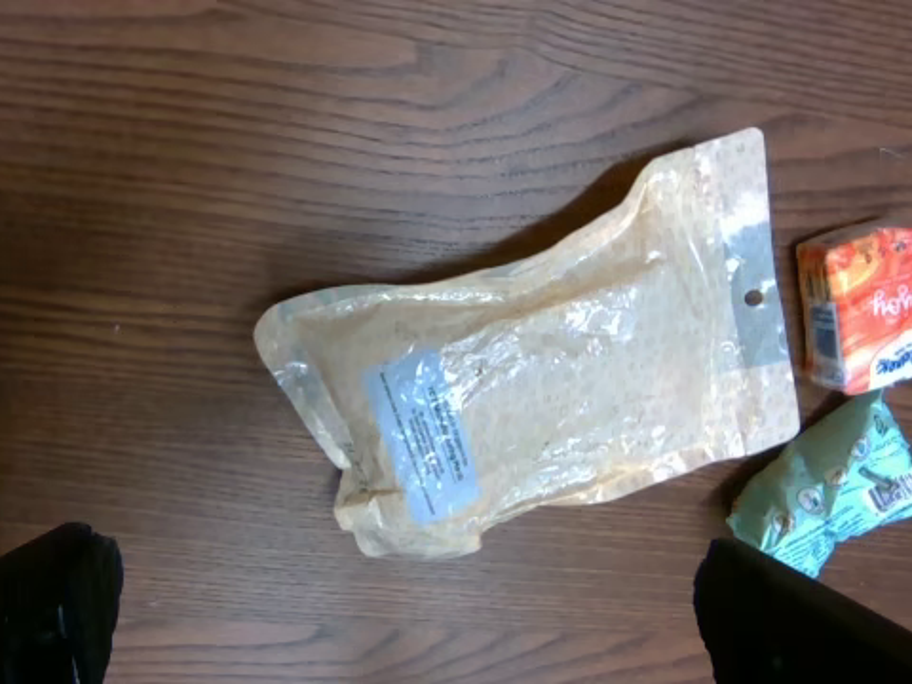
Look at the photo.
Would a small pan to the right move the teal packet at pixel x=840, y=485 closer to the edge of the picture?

no

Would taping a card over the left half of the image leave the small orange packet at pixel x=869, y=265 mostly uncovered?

yes

